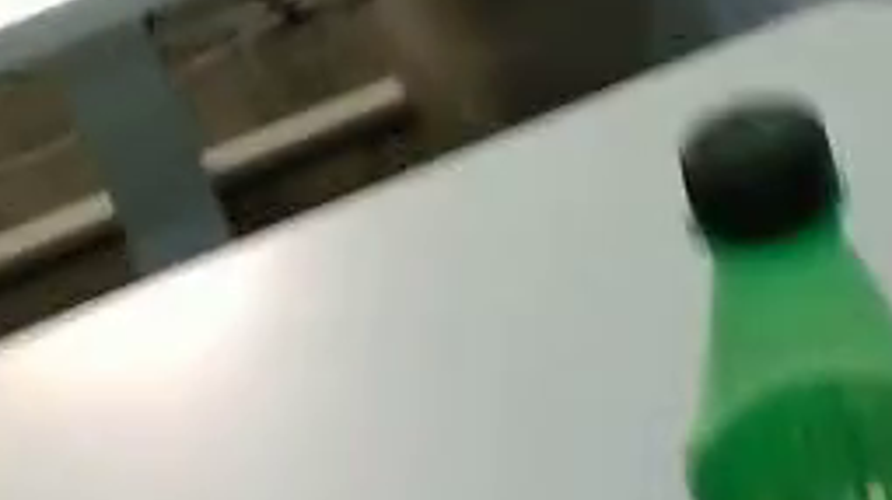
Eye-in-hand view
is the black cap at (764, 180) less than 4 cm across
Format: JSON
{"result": true}

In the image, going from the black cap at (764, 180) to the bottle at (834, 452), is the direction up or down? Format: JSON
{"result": "down"}

